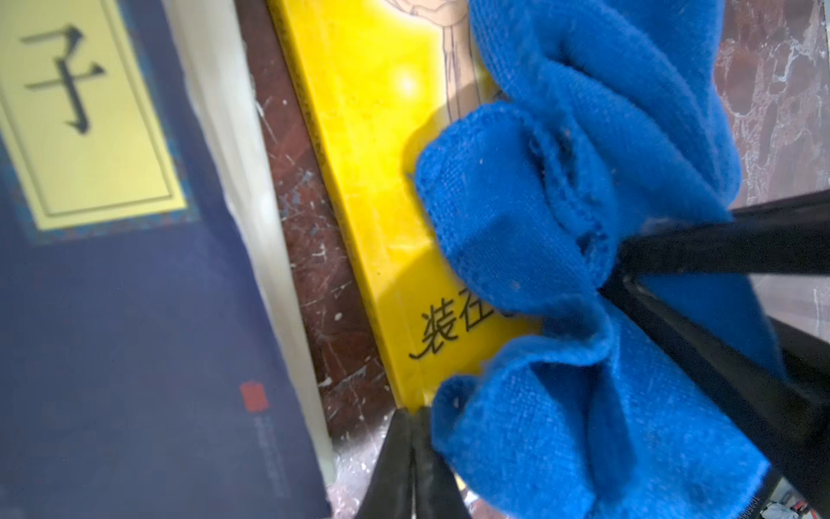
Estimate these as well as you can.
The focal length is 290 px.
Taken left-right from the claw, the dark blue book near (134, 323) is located 6 cm left.
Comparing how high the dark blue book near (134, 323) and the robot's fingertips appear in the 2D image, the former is higher.
